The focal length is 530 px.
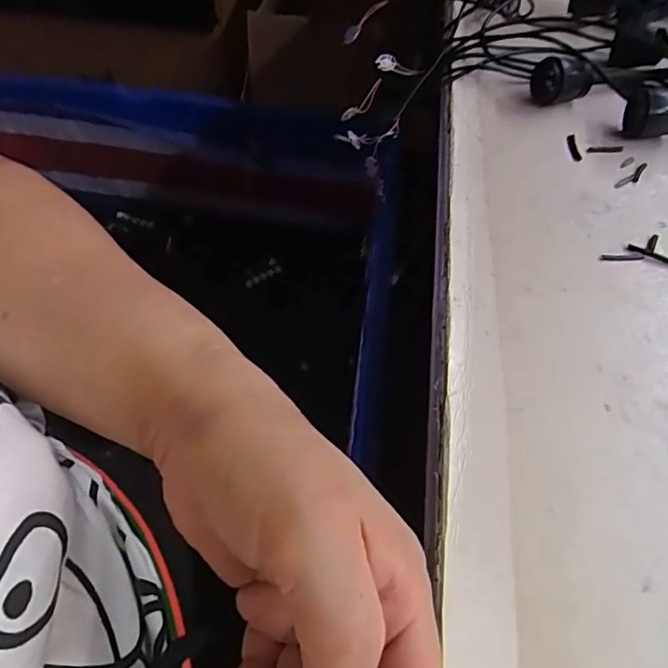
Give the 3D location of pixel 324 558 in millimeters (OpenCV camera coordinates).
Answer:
(-2, 50, 119)

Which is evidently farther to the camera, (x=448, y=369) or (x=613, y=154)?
(x=613, y=154)

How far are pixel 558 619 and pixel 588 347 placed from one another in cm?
11.7

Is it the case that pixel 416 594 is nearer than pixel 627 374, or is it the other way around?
pixel 416 594

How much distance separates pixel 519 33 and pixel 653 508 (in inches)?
12.99

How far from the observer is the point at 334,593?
0.118 meters

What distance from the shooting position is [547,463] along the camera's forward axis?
21.3cm

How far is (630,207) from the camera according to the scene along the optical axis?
0.301 meters

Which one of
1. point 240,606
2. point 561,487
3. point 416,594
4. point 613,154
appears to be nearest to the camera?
point 416,594

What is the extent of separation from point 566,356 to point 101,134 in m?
0.936

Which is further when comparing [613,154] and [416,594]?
[613,154]

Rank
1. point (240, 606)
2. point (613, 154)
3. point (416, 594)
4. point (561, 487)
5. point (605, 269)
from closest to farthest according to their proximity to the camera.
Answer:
point (416, 594)
point (240, 606)
point (561, 487)
point (605, 269)
point (613, 154)

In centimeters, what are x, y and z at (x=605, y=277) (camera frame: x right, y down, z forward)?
(14.0, -2.9, 27.1)

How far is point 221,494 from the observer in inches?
5.29

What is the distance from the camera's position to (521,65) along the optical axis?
0.370 meters

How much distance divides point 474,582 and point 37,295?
194 millimetres

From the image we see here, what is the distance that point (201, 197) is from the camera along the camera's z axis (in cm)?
99.1

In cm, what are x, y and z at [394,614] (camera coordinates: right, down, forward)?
(1.6, 7.5, 14.1)

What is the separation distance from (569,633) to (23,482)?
0.610 ft

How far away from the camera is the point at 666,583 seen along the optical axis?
191mm

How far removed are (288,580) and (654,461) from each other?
0.562 feet

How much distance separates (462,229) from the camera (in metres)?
0.285

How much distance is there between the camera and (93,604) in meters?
0.216
